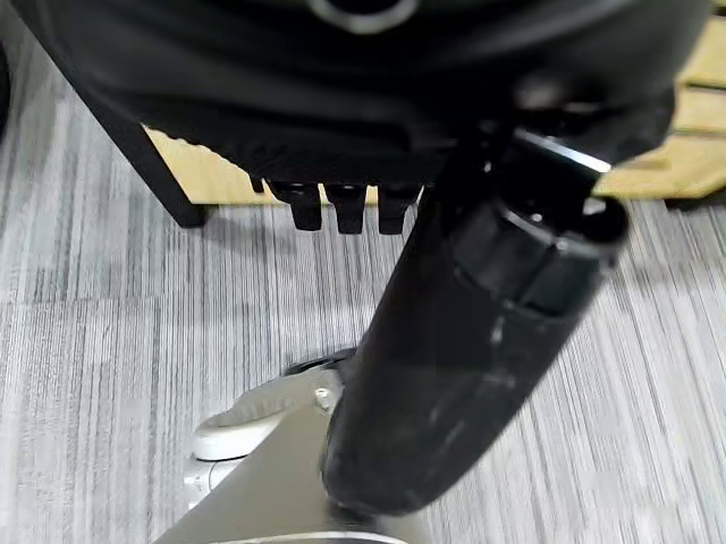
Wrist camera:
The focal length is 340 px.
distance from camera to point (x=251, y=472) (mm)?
127 mm.

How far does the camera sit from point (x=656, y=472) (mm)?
693 mm.

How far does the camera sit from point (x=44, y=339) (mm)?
556 mm.

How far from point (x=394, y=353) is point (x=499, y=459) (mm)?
695 mm.

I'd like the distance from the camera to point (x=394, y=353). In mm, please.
60 mm.

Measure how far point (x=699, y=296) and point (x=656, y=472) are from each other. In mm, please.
435 mm.

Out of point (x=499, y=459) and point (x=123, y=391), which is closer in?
Point (x=123, y=391).

